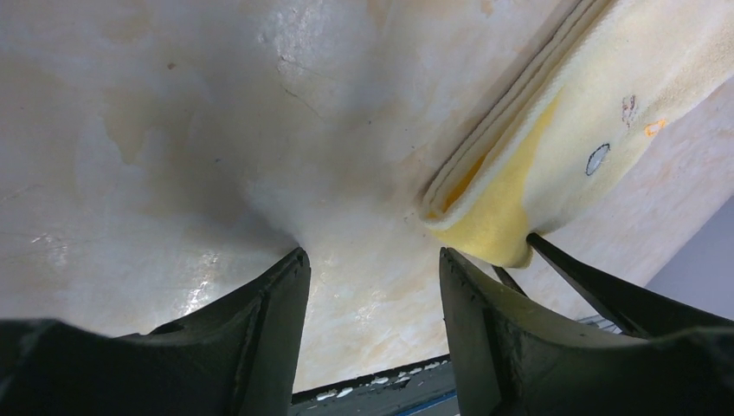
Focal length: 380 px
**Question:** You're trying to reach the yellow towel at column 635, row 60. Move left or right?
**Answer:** The answer is right.

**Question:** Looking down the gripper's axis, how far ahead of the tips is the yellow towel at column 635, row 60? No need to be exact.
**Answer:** 9 cm from the fingertips.

